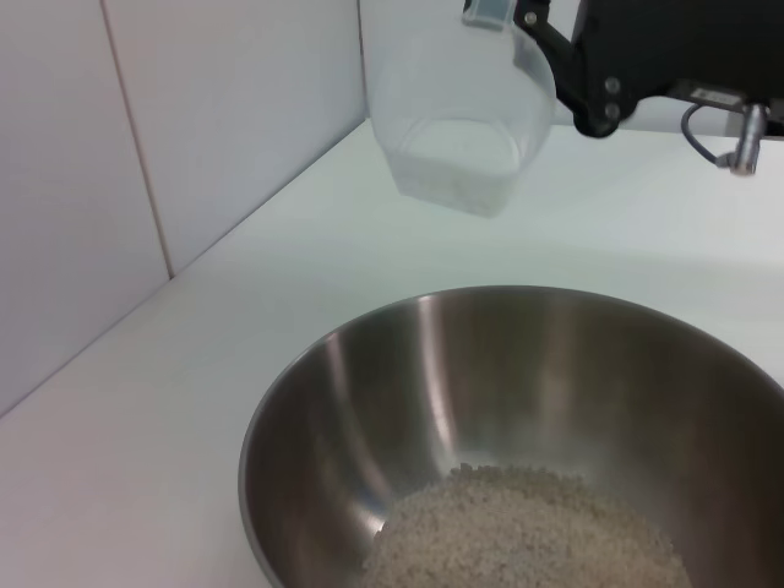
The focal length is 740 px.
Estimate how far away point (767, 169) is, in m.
0.69
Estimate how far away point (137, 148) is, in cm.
54.3
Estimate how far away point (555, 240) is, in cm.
61.3
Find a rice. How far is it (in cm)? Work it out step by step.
Location: (526, 534)
Opposite edges: (385, 528), (654, 528)
Size in the image = 654 - 385 = 269 px
True size ≈ 12.9 cm
Distance = focal length * true size / size in the image = 740 * 12.9 / 269 = 35.5 cm
